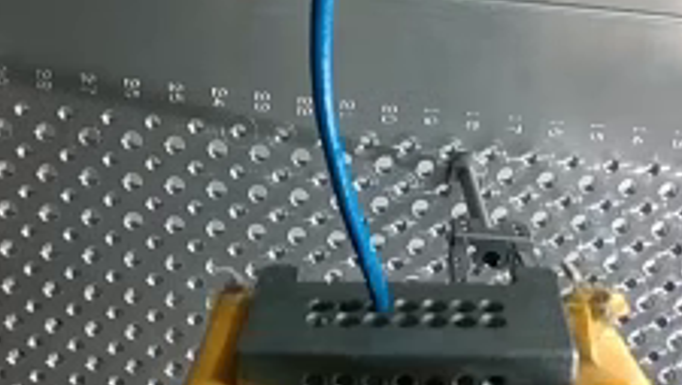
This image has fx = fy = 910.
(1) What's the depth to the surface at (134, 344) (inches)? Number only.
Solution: 19.5
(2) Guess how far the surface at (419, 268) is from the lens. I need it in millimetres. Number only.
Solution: 476
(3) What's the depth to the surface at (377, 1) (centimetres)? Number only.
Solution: 44.1
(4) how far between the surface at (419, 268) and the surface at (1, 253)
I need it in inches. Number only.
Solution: 8.5
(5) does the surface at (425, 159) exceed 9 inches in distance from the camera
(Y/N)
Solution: Y
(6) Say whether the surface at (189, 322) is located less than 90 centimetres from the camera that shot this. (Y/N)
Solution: Y
